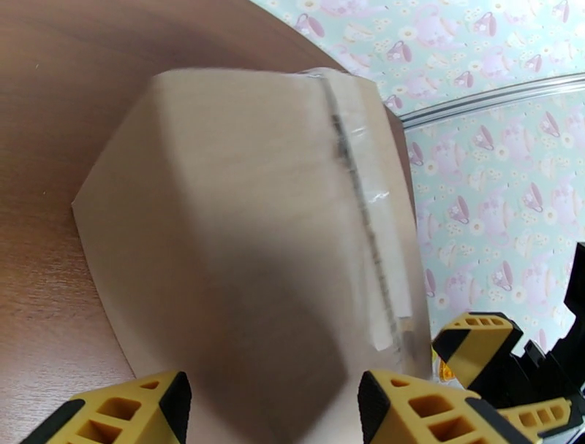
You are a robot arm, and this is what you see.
**Find the distance between the spot at pixel (x=404, y=312) and the camera. Answer in a sentence.**
That's 13.7 cm.

**How far off is the spot at pixel (x=166, y=418) from whoever took this picture? Answer in a sentence.**
It's 6.8 cm away.

**What depth would a depth sensor at the camera report for the spot at pixel (x=275, y=157)? Answer in a sentence.**
The spot at pixel (x=275, y=157) sits about 8.6 cm away.

**What distance separates the spot at pixel (x=443, y=209) from the camera? Answer in a sentence.**
It's roughly 65.7 cm from the lens.

**Find the distance between the spot at pixel (x=260, y=92) and the spot at pixel (x=443, y=209). Tell me briefly.**
About 70.0 cm, straight-line.

